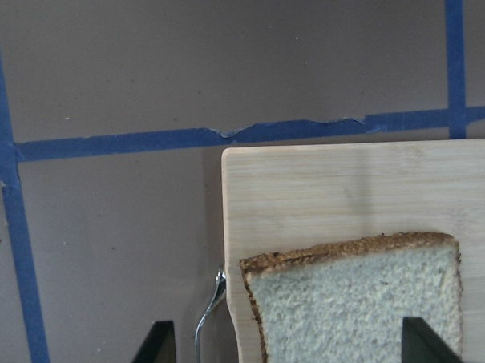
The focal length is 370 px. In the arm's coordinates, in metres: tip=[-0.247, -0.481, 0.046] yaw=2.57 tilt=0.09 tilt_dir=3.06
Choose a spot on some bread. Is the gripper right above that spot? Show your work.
Bread: at (330, 304)
Spot straight below the gripper: (279, 309)
Offset right in the picture ≈ 0.025 m
Offset up in the picture ≈ 0.002 m
Picture right, in the arm's axes = (cos(yaw), sin(yaw)) = (cos(2.57), sin(2.57)) = (-0.841, 0.541)
Picture up, in the arm's axes = (-sin(yaw), cos(yaw)) = (-0.541, -0.841)
Move = offset right × picture right + offset up × picture up = 0.025 × (-0.841, 0.541) + 0.002 × (-0.541, -0.841) = (-0.022, 0.012) m
Goal = tip + move = (-0.247, -0.481) + (-0.022, 0.012) = (-0.269, -0.469) m
Length of the move = √((-0.022)² + 0.012²) = 0.025 m
Lined up (within 0.02 m)? 0.025 ≥ 0.02, so no
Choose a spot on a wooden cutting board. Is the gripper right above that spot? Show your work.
Wooden cutting board: at (298, 196)
Spot straight below the gripper: (279, 309)
Offset right in the picture ≈ 0.012 m
Offset up in the picture ≈ 0.053 m
Picture right, in the arm's axes = (cos(yaw), sin(yaw)) = (cos(2.57), sin(2.57)) = (-0.841, 0.541)
Picture up, in the arm's axes = (-sin(yaw), cos(yaw)) = (-0.541, -0.841)
Move = offset right × picture right + offset up × picture up = 0.012 × (-0.841, 0.541) + 0.053 × (-0.541, -0.841) = (-0.039, -0.038) m
Goal = tip + move = (-0.247, -0.481) + (-0.039, -0.038) = (-0.286, -0.519) m
Length of the move = √((-0.039)² + (-0.038)²) = 0.054 m
Lined up (within 0.02 m)? 0.054 ≥ 0.02, so no
